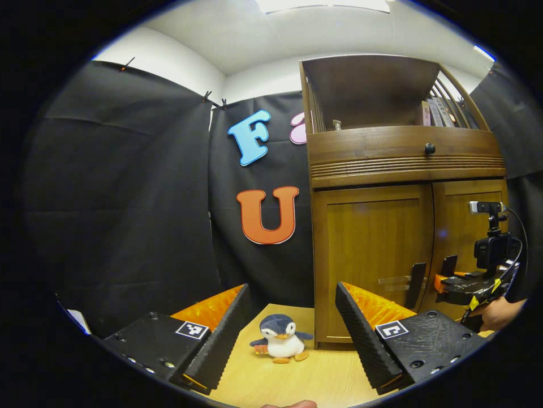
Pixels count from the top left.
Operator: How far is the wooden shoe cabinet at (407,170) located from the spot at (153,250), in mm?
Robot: 860 millimetres
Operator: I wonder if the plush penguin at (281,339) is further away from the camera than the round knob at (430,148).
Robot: yes
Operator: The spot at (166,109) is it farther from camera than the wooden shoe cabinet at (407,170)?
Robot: yes
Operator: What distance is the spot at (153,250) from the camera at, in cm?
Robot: 58.9 centimetres
